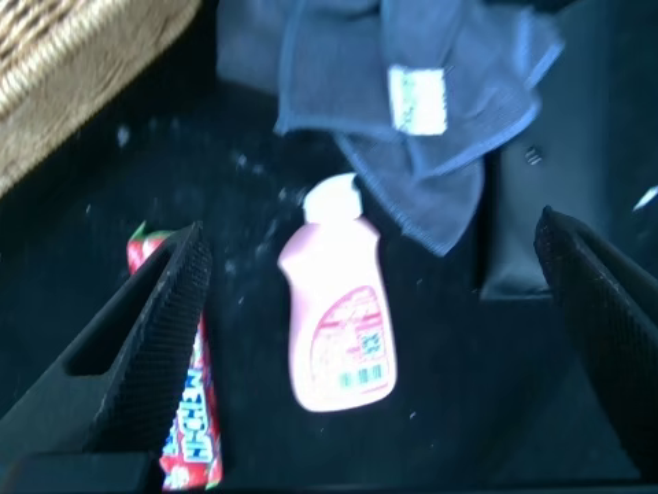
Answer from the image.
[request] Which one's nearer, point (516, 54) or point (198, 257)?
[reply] point (198, 257)
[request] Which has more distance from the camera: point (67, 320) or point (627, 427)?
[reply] point (67, 320)
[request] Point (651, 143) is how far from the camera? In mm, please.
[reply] 286 millimetres
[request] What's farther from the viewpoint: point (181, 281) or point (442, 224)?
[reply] point (442, 224)
